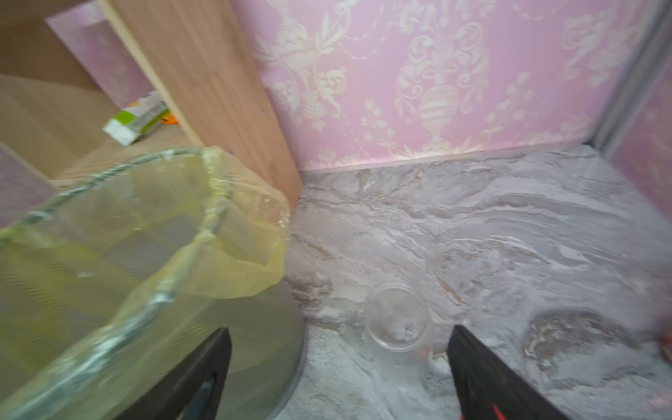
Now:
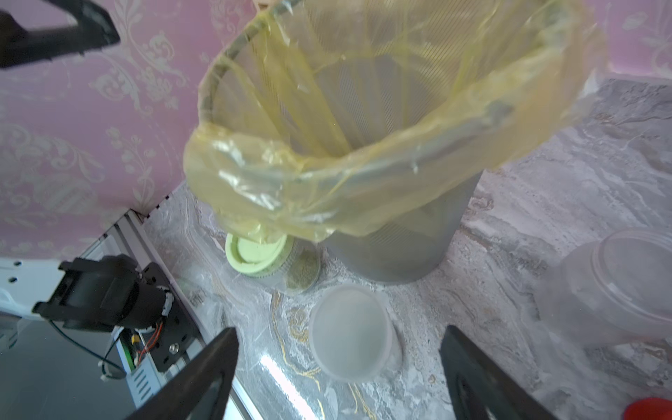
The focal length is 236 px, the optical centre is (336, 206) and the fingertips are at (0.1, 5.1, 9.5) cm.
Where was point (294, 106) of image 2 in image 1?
[78, 296]
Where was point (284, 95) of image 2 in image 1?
[56, 290]
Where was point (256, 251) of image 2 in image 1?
out of view
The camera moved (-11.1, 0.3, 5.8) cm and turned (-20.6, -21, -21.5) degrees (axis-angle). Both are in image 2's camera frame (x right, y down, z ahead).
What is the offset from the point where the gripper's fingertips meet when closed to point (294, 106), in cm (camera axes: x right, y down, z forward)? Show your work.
Same point in image 1: (78, 296)
Lens distortion: small
Without the rotation = (78, 296) rotated by (20.6, 21, 21.5) degrees = (221, 137)
Parallax in x = 221 - 294 = -73 px
Pixels from centre = 221 - 336 = -115 px
Depth = (focal length * move right - pixels from centre * move ahead) / parallax = (236 * (-11.1) - (-115) * 5.8) / (-73) = (-2619.6 - (-667)) / (-73) = -1952.6 / (-73) = 26.7 cm
Right of the camera ≈ -4.7 cm
Down from the camera ≈ -10.5 cm
From the fingertips = (right, down, depth) - fingertips = (-4.7, -10.5, 26.7) - (0.1, 5.1, 9.5) = (-4.8, -15.6, 17.2) cm
Would closing now pinch that exact spot? no
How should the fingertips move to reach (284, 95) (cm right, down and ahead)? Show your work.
Same point in image 1: (56, 290)
Lens distortion: small
Without the rotation = (56, 290) rotated by (20.6, 21, 21.5) degrees = (209, 127)
Parallax in x = 209 - 284 = -75 px
Pixels from centre = 209 - 336 = -127 px
Depth = (focal length * move right - pixels from centre * move ahead) / parallax = (236 * (-11.1) - (-127) * 5.8) / (-75) = (-2619.6 - (-736.6)) / (-75) = -1883 / (-75) = 25.1 cm
Right of the camera ≈ -5.5 cm
Down from the camera ≈ -11.1 cm
From the fingertips = (right, down, depth) - fingertips = (-5.5, -11.1, 25.1) - (0.1, 5.1, 9.5) = (-5.6, -16.2, 15.6) cm
Would closing now pinch that exact spot? no
